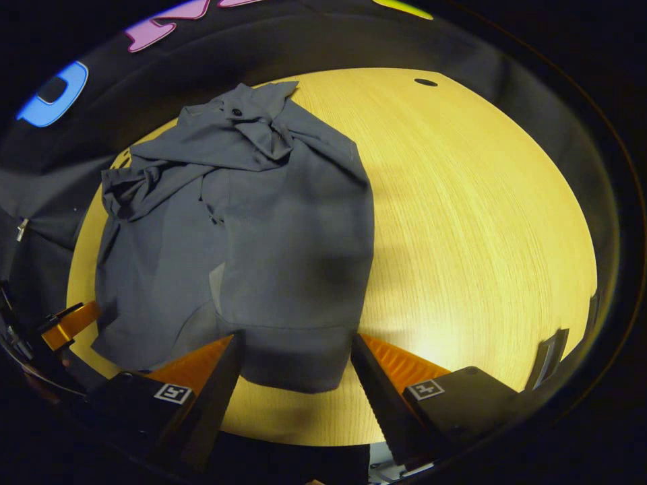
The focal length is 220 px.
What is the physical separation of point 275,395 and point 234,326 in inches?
3.12

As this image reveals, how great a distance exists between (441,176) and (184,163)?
14.51 inches

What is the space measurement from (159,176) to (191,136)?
3.93 inches

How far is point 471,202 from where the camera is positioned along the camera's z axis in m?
0.18

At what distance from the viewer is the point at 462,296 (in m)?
0.15

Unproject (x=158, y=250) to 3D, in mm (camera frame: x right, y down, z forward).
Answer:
(-210, 10, 220)

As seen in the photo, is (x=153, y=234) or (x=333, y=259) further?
(x=153, y=234)

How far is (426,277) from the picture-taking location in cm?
16.5

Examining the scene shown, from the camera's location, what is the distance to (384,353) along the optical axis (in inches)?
4.37

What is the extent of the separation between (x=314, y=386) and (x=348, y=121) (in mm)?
352

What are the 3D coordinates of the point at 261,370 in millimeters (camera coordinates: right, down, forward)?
(-46, 117, 141)

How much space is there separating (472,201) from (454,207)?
0.03m

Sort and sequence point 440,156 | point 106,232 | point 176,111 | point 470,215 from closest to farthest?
point 470,215 → point 440,156 → point 106,232 → point 176,111

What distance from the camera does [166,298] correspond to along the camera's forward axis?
0.608 ft

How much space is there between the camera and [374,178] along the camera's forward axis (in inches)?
8.50

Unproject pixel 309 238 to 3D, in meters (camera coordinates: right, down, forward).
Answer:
(-0.012, -0.003, 0.179)

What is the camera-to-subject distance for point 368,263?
0.574ft

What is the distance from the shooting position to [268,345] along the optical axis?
147 millimetres

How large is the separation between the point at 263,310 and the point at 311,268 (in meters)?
0.05

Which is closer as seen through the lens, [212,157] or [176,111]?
[212,157]

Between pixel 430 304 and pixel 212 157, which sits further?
pixel 212 157

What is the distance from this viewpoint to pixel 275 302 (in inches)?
6.25

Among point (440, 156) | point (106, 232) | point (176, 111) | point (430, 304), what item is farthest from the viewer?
point (176, 111)
